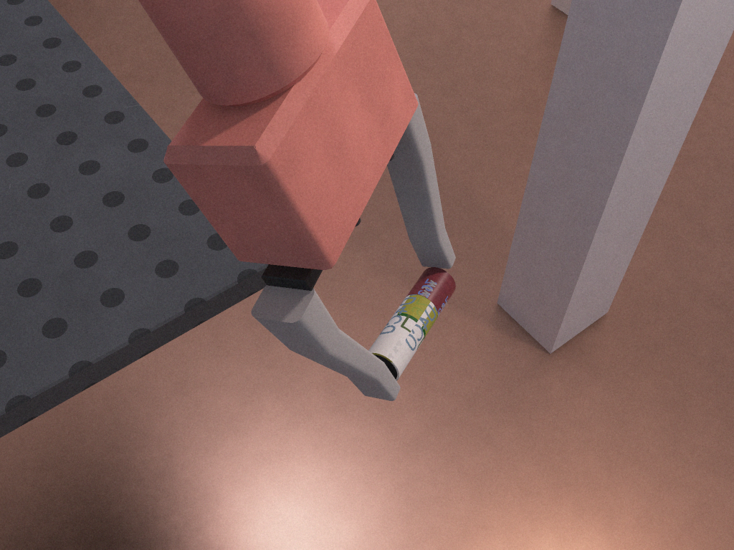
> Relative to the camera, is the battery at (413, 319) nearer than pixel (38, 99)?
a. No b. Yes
b.
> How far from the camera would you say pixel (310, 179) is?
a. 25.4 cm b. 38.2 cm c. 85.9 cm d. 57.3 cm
a.
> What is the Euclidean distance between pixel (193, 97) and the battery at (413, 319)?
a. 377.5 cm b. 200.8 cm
b.
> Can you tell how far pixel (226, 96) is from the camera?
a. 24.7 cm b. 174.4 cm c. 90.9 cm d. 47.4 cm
a.
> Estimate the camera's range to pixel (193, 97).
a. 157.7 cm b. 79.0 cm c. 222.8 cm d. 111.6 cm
c.
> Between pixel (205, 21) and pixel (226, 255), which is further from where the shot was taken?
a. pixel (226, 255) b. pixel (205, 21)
a.
